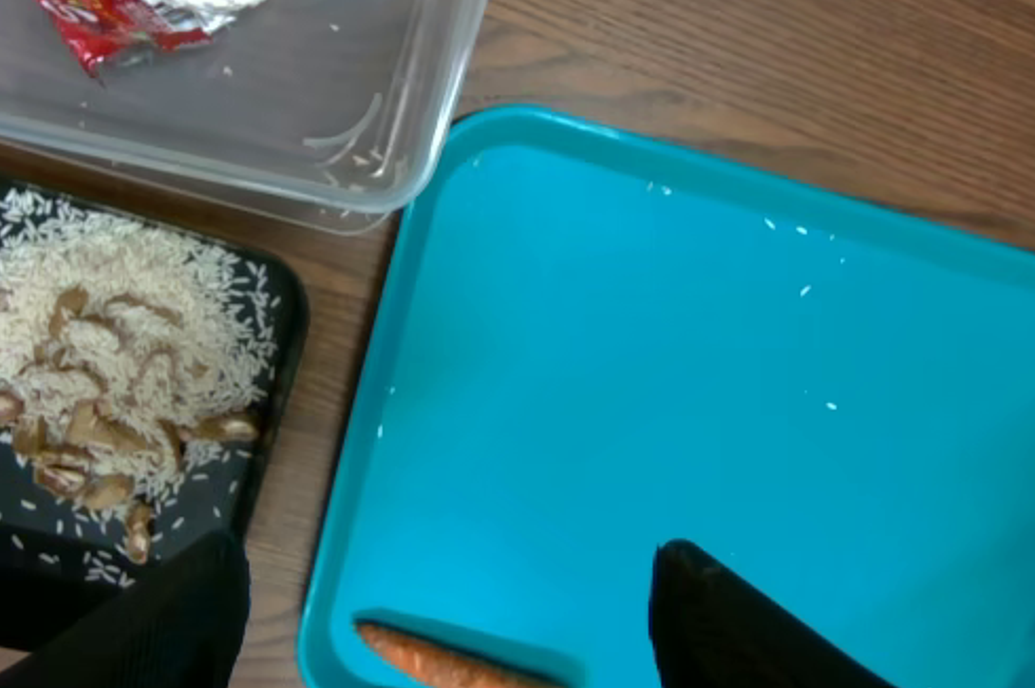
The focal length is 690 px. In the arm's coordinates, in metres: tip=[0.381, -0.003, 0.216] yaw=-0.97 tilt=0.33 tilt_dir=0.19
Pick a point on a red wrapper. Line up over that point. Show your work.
Red wrapper: pixel (108, 24)
Spot straight below the gripper: (386, 326)
Gap right in the picture ~ -0.097 m
Gap up in the picture ~ 0.114 m
Picture right, in the arm's axes = (cos(yaw), sin(yaw)) = (cos(-0.97), sin(-0.97)) = (0.565, -0.825)
Picture up, in the arm's axes = (-sin(yaw), cos(yaw)) = (0.825, 0.565)
Move = gap right * picture right + gap up * picture up = -0.097 * (0.565, -0.825) + 0.114 * (0.825, 0.565) = (0.039, 0.144) m
New position = tip + move = (0.381, -0.003) + (0.039, 0.144) = (0.420, 0.141) m
Distance to move = sqrt(0.039**2 + 0.144**2) = 0.149 m
Lined up before the move (within 0.02 m)? 0.149 >= 0.02, so no
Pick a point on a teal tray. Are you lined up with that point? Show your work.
Teal tray: pixel (706, 355)
Spot straight below the gripper: (386, 326)
Gap right in the picture ~ 0.153 m
Gap up in the picture ~ -0.017 m
Picture right, in the arm's axes = (cos(yaw), sin(yaw)) = (cos(-0.97), sin(-0.97)) = (0.565, -0.825)
Picture up, in the arm's axes = (-sin(yaw), cos(yaw)) = (0.825, 0.565)
Move = gap right * picture right + gap up * picture up = 0.153 * (0.565, -0.825) + (-0.017) * (0.825, 0.565) = (0.072, -0.136) m
New position = tip + move = (0.381, -0.003) + (0.072, -0.136) = (0.453, -0.139) m
Distance to move = sqrt(0.072**2 + (-0.136)**2) = 0.154 m
Lined up (within 0.02 m)? 0.154 >= 0.02, so no
